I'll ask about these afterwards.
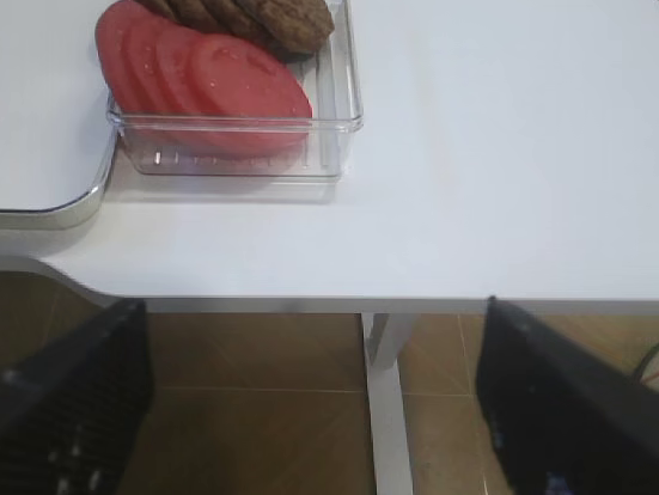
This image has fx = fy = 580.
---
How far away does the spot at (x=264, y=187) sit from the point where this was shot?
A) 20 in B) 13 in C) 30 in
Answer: B)
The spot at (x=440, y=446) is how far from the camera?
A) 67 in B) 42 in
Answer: B)
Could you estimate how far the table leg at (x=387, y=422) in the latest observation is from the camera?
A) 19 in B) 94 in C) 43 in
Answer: C)
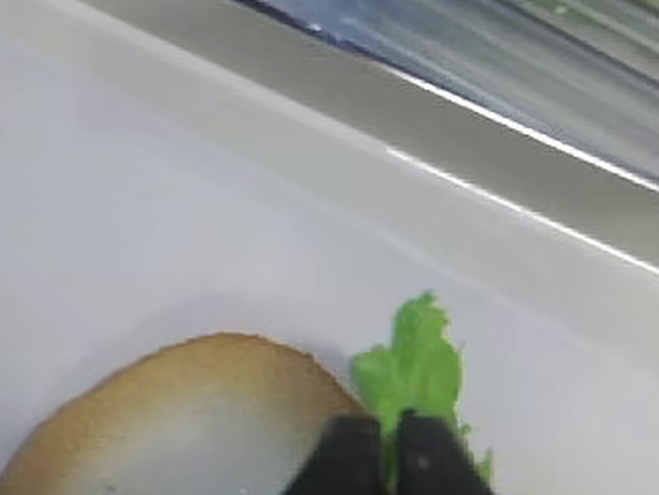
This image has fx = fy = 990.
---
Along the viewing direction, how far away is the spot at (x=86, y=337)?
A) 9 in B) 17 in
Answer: A)
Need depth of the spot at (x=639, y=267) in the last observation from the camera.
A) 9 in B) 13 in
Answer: A)
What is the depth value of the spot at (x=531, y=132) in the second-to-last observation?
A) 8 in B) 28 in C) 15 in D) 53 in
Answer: C)
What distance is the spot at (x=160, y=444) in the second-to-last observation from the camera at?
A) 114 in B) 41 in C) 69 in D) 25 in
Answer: B)
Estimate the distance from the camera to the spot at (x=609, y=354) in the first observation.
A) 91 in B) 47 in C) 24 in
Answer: B)
